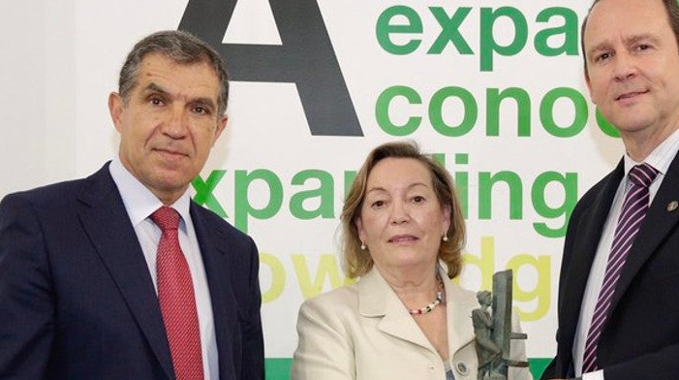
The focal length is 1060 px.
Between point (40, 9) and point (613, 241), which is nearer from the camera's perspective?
point (613, 241)

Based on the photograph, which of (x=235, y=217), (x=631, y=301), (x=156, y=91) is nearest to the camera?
(x=631, y=301)

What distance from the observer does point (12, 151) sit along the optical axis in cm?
415

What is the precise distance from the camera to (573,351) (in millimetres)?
2557

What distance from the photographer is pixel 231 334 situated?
2762 millimetres

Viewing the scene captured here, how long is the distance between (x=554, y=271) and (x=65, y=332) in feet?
7.28

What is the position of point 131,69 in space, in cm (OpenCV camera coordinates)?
(-54, -31, 280)

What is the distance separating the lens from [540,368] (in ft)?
13.5

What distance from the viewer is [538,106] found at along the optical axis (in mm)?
4191

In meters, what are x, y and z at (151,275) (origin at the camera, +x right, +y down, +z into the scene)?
(-0.46, 0.21, 2.62)

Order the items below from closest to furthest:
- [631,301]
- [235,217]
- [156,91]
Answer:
[631,301], [156,91], [235,217]

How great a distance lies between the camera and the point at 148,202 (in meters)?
2.71

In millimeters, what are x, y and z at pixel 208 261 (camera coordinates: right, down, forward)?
(-343, 188, 2807)

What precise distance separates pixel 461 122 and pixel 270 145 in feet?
2.48

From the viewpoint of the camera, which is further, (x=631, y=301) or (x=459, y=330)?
(x=459, y=330)

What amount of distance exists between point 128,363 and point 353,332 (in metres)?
0.77

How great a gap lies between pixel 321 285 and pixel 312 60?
0.88 meters

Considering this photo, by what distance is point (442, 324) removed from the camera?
313 cm

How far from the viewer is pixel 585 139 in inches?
164

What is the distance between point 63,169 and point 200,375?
179 cm

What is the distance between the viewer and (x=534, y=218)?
4154 millimetres

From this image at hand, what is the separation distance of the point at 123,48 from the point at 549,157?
1721mm

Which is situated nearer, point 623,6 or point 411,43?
point 623,6
